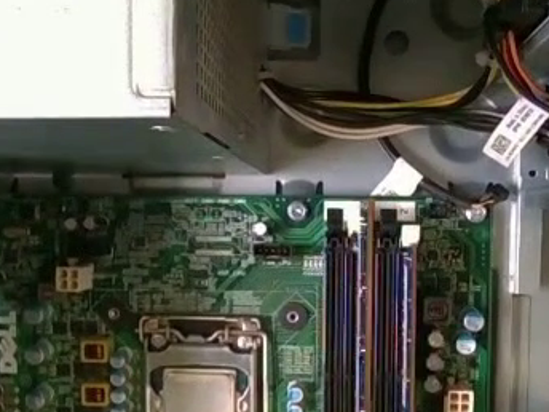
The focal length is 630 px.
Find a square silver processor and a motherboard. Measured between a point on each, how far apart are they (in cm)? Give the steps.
Square silver processor: at (198, 395), depth ≈ 25.9 cm
Motherboard: at (142, 352), depth ≈ 26.2 cm
Offset in the image plane ≈ 2.9 cm
Depth offset = 26.2 - 25.9 = 0.3 cm
Total distance = √(offset in the image plane² + depth offset²) = √(2.9² + 0.3²) = 2.9 cm
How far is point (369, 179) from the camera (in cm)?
26.4
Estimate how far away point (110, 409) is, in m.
0.26
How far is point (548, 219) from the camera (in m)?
0.27
